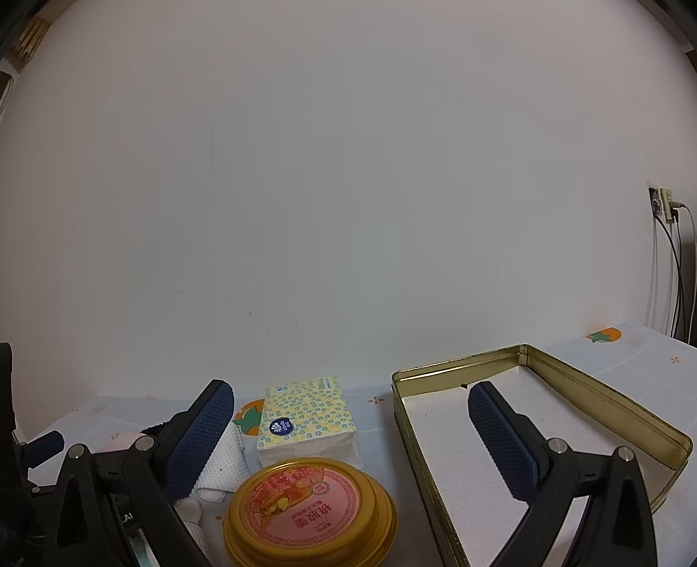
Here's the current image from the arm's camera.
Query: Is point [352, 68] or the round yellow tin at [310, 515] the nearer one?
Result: The round yellow tin at [310, 515].
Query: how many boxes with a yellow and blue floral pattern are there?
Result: there is one.
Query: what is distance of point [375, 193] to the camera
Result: About 37.1cm.
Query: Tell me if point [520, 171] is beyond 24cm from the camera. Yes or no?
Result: Yes.
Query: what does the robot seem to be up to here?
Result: it seems to be getting ready to pick up or move something on the table, with its grippers open.
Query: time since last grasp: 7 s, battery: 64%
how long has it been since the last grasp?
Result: 7 seconds
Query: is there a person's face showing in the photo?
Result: no, there isn't
